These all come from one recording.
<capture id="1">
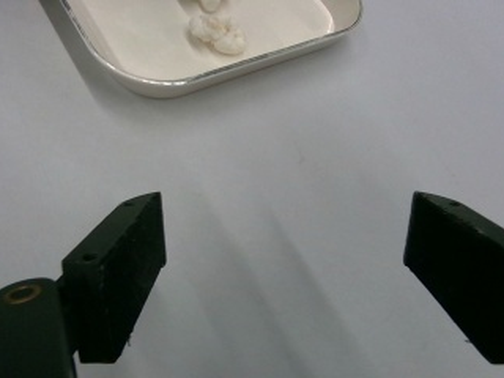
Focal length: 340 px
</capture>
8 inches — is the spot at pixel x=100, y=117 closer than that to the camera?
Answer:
yes
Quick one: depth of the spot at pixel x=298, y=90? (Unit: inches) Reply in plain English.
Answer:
Looks like 7.0 inches.
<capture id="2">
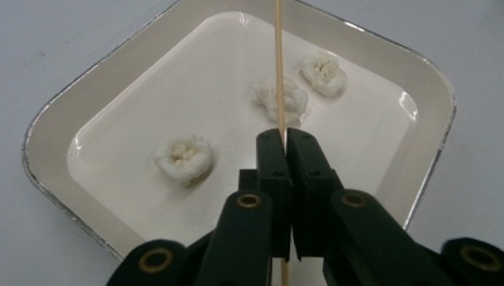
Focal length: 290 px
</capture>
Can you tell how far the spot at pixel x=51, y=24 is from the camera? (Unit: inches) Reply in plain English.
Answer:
Roughly 6.9 inches from the viewpoint.
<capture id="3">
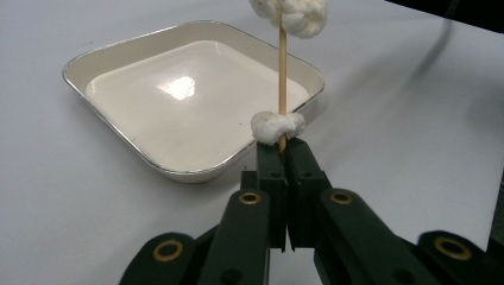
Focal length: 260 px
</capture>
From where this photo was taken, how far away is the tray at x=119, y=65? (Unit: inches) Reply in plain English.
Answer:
It's about 8.2 inches away.
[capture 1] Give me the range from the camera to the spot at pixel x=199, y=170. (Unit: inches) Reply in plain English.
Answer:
I'd estimate 5.6 inches.
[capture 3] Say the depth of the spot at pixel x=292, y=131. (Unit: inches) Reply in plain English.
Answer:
I'd say 3.7 inches.
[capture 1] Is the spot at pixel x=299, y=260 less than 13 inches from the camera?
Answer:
yes
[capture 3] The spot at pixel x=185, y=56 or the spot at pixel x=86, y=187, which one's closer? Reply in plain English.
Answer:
Going with the spot at pixel x=86, y=187.
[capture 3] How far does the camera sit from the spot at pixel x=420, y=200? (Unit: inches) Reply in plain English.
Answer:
5.9 inches, roughly.
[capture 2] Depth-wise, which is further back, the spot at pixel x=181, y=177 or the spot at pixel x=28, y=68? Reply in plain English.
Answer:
Probably the spot at pixel x=28, y=68.
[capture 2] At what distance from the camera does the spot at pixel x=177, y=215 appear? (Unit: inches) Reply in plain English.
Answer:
4.7 inches or so.
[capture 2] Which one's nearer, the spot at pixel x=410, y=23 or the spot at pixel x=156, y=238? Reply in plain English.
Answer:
That would be the spot at pixel x=156, y=238.
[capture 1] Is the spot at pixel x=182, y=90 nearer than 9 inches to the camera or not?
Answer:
yes
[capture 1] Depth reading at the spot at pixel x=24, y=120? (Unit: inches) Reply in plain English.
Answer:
I'd say 5.2 inches.
